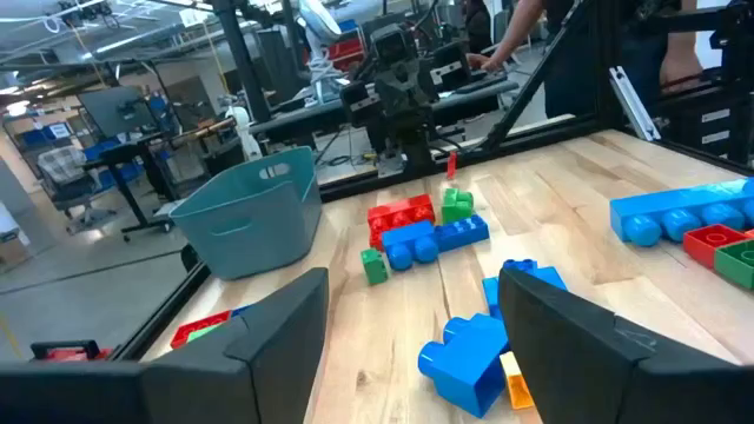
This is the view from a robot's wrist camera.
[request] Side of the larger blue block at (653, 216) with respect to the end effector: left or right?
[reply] I'm going with right.
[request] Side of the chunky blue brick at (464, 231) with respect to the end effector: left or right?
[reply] I'm going with right.
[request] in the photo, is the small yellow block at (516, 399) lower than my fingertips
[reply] Yes.
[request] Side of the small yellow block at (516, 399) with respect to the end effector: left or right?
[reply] I'm going with right.
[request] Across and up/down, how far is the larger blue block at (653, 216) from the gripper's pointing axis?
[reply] The in-plane displacement from the gripper axis to the larger blue block at (653, 216) amounts to 25.4 centimeters right and 7.1 centimeters down.
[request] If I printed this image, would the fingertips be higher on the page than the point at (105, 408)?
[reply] Yes.
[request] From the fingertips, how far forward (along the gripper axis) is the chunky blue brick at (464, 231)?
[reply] Estimated 33.5 centimeters.
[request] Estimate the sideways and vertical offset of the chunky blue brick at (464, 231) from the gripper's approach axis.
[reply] The in-plane displacement from the gripper axis to the chunky blue brick at (464, 231) amounts to 9.1 centimeters right and 12.2 centimeters down.
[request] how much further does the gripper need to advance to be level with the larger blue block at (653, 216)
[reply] The larger blue block at (653, 216) is 25.0 centimeters ahead.
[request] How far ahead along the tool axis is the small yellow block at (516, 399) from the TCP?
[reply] About 9.9 centimeters, forward only.
